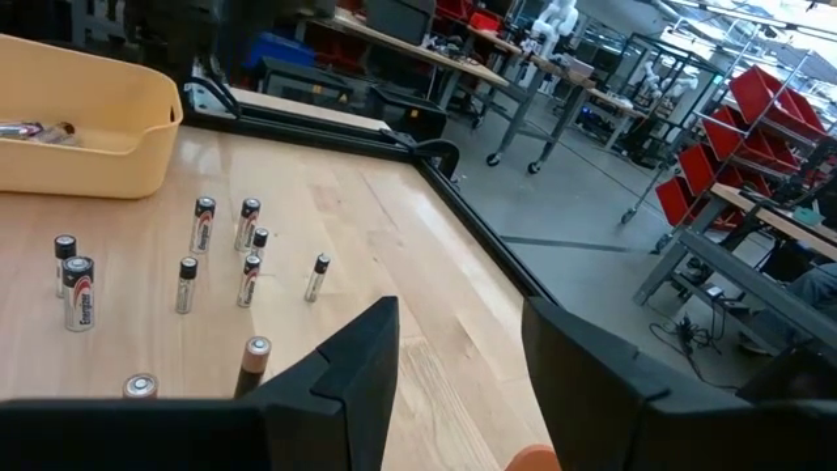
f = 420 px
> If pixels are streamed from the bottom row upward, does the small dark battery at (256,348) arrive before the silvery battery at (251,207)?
yes
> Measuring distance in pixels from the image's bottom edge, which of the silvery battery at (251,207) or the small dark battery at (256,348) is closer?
the small dark battery
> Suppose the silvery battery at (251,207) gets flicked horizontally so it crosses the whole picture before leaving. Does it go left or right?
right
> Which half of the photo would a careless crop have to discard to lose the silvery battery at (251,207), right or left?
left
